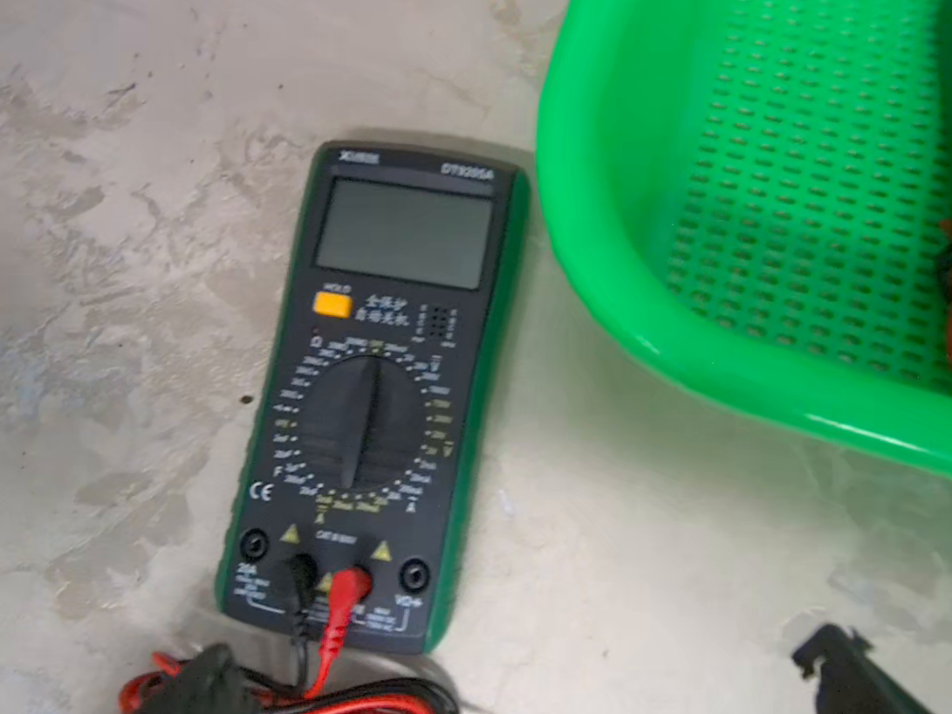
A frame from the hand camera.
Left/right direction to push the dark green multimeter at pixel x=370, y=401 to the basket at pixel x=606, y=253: right.
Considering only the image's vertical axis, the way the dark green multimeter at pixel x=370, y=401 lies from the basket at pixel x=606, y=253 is down.
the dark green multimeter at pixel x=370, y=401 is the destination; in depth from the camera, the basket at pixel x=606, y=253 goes farther
